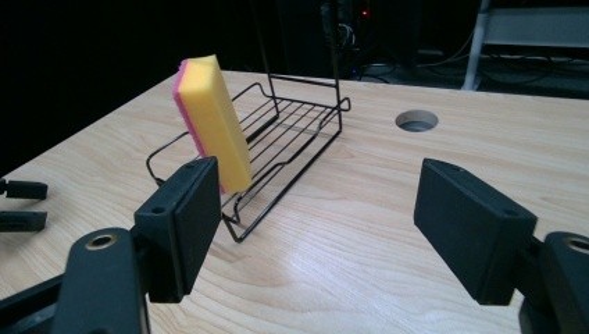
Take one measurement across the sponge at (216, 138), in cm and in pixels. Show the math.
Real size ≈ 12.3 cm
Opposite edges: (188, 58), (235, 190)
Apparent size = √((235 - 188)² + (190 - 58)²) = 140 px
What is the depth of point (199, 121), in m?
0.232
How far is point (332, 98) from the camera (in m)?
0.458
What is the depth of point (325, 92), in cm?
47.8
